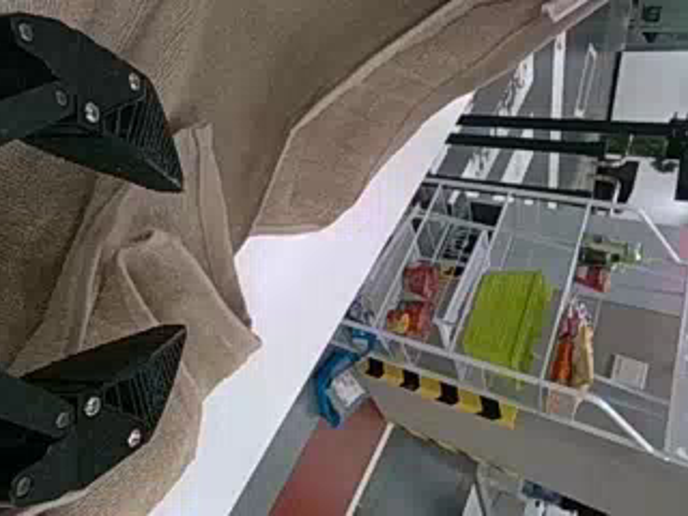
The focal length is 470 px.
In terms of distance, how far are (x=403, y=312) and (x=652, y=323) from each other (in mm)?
1192

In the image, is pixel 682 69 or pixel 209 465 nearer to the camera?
pixel 209 465

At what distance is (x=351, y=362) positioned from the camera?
6.874 ft

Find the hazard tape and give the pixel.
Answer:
(441, 392)

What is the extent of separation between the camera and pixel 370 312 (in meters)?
1.944

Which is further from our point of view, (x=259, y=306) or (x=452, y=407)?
(x=452, y=407)

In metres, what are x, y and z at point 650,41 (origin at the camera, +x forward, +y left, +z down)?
(9.894, -6.638, -4.682)

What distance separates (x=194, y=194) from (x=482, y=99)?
3390 millimetres

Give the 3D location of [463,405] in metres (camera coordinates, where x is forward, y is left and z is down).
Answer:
(2.060, -0.530, 0.654)

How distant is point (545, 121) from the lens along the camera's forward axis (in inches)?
74.66

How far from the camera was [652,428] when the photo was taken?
1.737m

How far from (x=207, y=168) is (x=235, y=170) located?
2.2 cm

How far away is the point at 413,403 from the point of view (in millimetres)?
2382

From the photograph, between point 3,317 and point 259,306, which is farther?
point 259,306

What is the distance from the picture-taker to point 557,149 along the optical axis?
2181 mm

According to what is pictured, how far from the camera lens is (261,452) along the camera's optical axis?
1.391ft

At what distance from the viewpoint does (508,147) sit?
7.521 ft

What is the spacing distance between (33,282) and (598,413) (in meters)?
2.068
